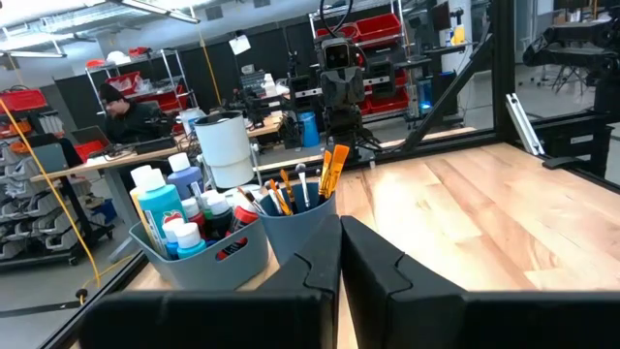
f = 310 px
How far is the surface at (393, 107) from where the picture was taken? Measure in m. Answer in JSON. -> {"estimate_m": 4.481}
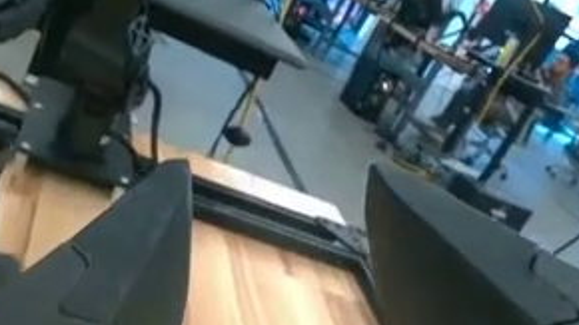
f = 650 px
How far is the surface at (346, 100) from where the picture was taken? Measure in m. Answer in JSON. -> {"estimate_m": 5.430}
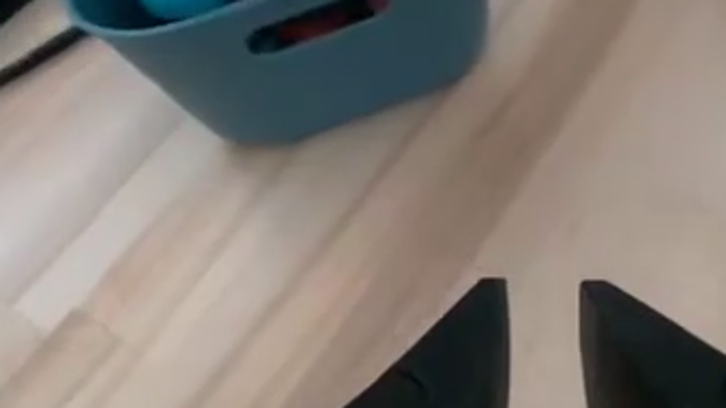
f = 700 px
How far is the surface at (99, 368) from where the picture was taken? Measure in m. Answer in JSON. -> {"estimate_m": 0.258}
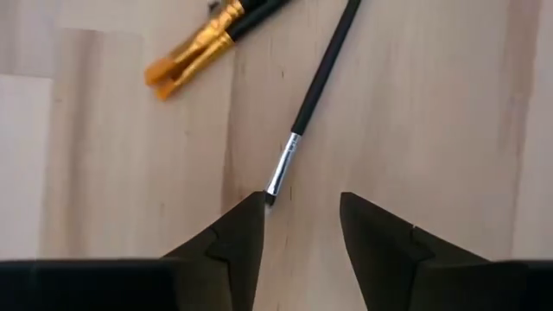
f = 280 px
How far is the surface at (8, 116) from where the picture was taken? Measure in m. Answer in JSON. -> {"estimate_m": 0.146}
